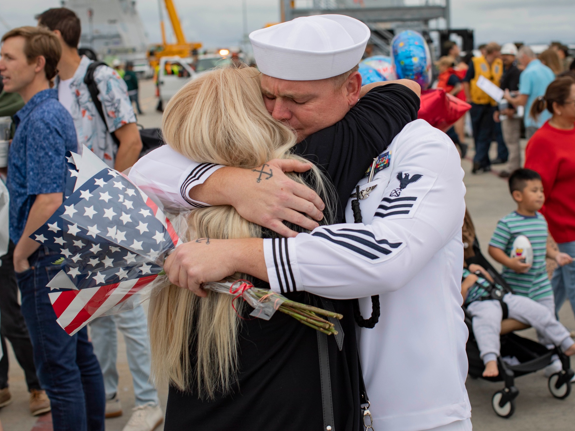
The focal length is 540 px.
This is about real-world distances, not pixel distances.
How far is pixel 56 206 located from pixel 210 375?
156cm

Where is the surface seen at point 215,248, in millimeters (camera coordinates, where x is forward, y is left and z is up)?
(1385, 182, -85)

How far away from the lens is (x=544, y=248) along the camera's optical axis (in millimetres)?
3731

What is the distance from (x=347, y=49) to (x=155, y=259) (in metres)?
0.79

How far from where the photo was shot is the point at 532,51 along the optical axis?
8.99m

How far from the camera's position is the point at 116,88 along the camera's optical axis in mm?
3397

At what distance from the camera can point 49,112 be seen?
8.85ft

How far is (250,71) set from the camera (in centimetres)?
166

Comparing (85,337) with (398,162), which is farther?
(85,337)

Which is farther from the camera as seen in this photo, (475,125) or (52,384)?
(475,125)

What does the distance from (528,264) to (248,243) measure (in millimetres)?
2873

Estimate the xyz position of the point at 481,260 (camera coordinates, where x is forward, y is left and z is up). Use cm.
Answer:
(376, -135, -31)

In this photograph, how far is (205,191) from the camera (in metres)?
1.50

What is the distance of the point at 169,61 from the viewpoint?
21.2 m

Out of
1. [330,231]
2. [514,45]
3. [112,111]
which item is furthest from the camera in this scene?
[514,45]

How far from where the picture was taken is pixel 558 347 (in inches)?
136

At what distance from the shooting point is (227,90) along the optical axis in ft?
4.94

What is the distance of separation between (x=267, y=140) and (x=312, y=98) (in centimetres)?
20

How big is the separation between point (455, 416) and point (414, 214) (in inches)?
23.2

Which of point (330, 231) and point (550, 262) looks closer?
point (330, 231)

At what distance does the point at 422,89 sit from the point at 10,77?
2720 mm

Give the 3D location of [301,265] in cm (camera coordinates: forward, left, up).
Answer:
(132, -3, -12)

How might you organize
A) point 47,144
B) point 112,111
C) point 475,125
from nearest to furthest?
point 47,144
point 112,111
point 475,125
